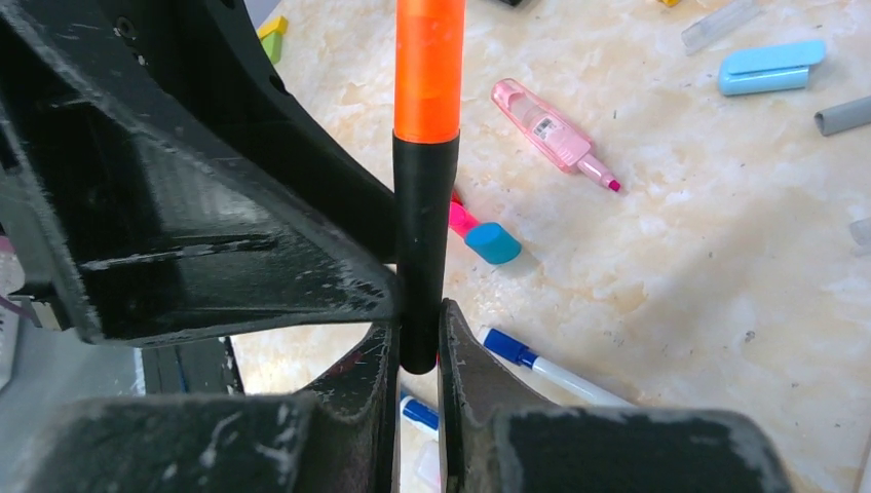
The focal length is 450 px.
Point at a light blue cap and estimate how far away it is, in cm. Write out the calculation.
Pixel: (772, 67)
Edge pixels: (769, 46), (775, 89)
Span in the image = √((775 - 769)² + (89 - 46)²) = 43 px
Physical span ≈ 2.4 cm
Distance = focal length × physical span / span in the image = 450 × 2.4 / 43 = 25.1 cm
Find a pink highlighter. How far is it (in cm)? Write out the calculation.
Pixel: (561, 141)
Edge pixels: (544, 152), (569, 123)
Span in the image = √((569 - 544)² + (152 - 123)²) = 38 px
Physical span ≈ 2.5 cm
Distance = focal length × physical span / span in the image = 450 × 2.5 / 38 = 29.6 cm
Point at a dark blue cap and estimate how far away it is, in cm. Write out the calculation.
Pixel: (500, 343)
Edge pixels: (486, 336), (533, 362)
Span in the image = √((533 - 486)² + (362 - 336)²) = 54 px
Physical span ≈ 3.2 cm
Distance = focal length × physical span / span in the image = 450 × 3.2 / 54 = 26.7 cm
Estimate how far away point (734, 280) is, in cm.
22.1
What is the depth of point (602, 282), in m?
0.255
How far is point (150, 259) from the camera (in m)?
0.114
